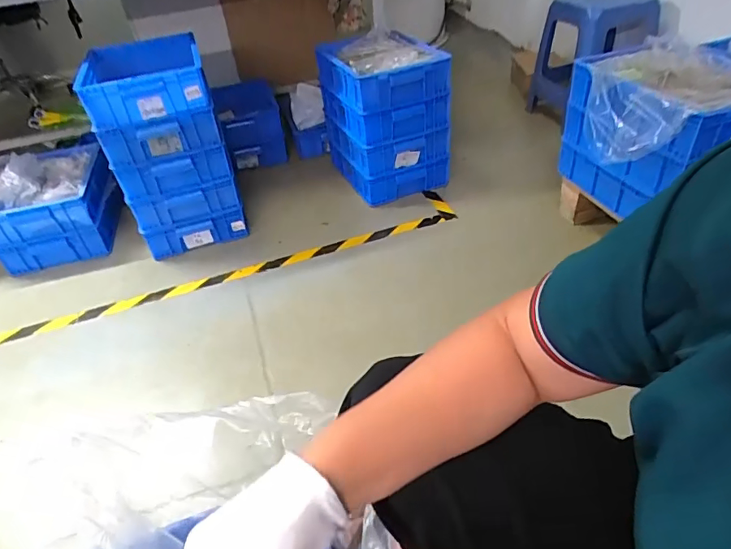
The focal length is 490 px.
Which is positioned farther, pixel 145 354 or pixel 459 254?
pixel 459 254

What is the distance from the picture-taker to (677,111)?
967 mm

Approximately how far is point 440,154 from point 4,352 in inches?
50.31

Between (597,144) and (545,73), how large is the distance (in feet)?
3.453

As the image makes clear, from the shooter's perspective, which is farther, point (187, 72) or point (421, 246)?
point (421, 246)

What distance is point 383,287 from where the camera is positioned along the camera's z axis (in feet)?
4.474

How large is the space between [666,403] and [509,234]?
4.095 feet

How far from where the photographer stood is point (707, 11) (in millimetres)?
1250

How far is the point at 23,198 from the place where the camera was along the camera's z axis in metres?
1.317

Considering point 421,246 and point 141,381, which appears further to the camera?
point 421,246

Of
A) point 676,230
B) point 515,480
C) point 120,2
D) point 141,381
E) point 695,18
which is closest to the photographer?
point 676,230

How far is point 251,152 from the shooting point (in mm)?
1734

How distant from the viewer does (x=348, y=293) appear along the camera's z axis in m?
1.350

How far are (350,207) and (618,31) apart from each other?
1159 millimetres

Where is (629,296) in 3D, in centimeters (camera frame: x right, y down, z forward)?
(14.9, 1.2, 27.8)

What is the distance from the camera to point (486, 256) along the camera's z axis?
1.416 meters

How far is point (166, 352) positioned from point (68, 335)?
245mm

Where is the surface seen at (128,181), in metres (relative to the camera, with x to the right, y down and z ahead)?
(-0.610, -0.239, 1.271)

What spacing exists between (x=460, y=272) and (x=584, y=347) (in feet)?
3.598

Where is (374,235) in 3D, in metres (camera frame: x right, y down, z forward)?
(0.027, -0.112, 1.437)

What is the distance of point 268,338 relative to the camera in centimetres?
125.9

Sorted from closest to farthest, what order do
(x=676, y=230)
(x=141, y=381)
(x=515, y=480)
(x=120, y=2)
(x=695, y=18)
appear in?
1. (x=676, y=230)
2. (x=515, y=480)
3. (x=141, y=381)
4. (x=695, y=18)
5. (x=120, y=2)

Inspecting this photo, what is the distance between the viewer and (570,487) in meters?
0.486
